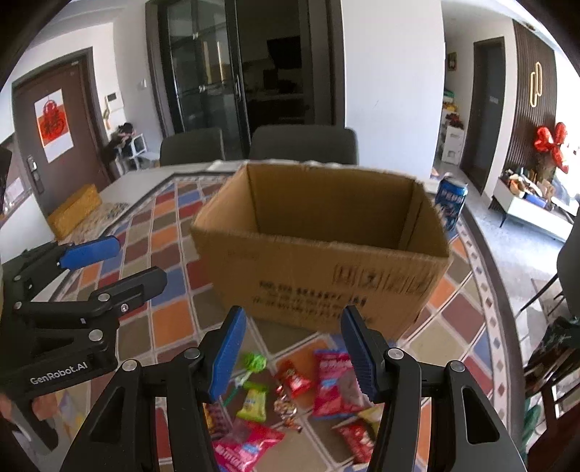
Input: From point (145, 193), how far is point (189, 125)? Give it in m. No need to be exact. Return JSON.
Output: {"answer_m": 1.37}
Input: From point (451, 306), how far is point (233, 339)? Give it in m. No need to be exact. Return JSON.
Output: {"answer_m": 0.32}
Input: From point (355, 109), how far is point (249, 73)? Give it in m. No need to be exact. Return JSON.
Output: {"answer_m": 2.59}
